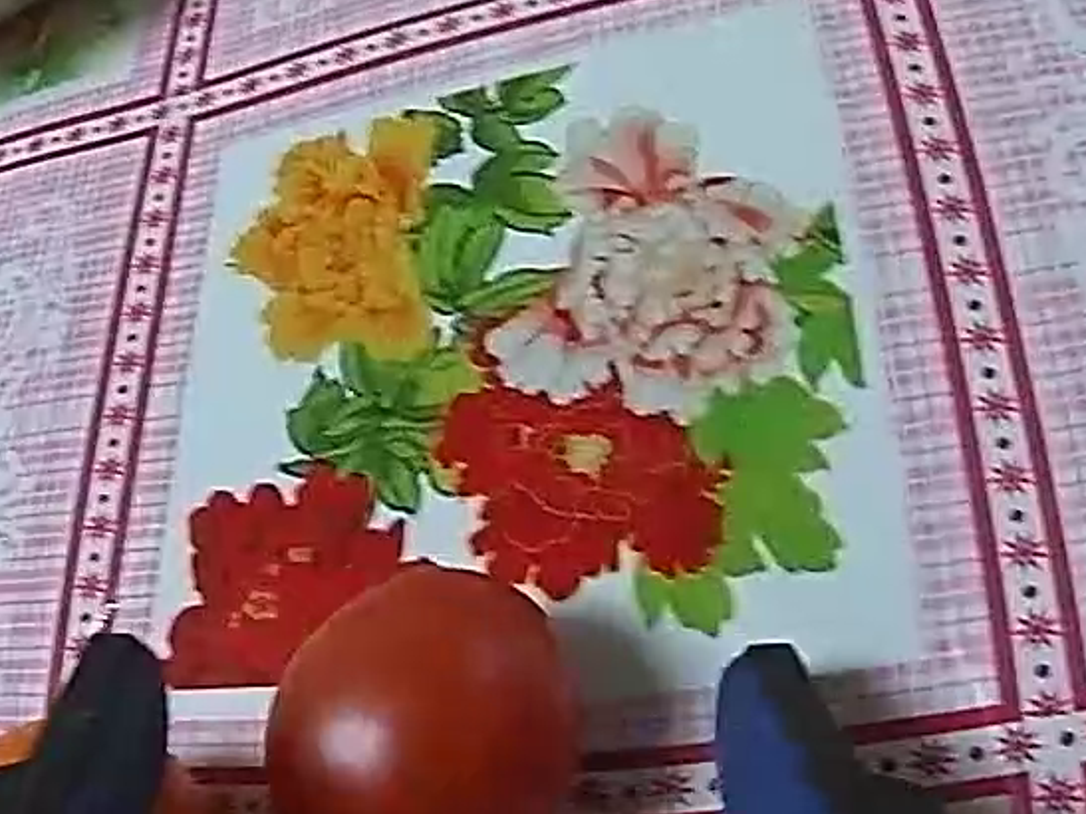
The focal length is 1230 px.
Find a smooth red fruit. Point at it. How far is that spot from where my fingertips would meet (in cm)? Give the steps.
Where the fingertips would meet: at (441, 687), depth ≈ 12.9 cm
Smooth red fruit: at (423, 717), depth ≈ 11.2 cm
Forward = object depth - fingertip depth = 11.2 - 12.9 = -1.7 cm
Right of the fingertips ≈ -0.2 cm
Down from the fingertips ≈ -0.2 cm
Straight-line distance = √(forward² + right² + down²) = √((-1.7)² + (-0.2)² + (-0.2)²) = 1.7 cm
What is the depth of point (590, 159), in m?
0.174
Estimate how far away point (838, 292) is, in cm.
14.8
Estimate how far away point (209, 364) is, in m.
0.183
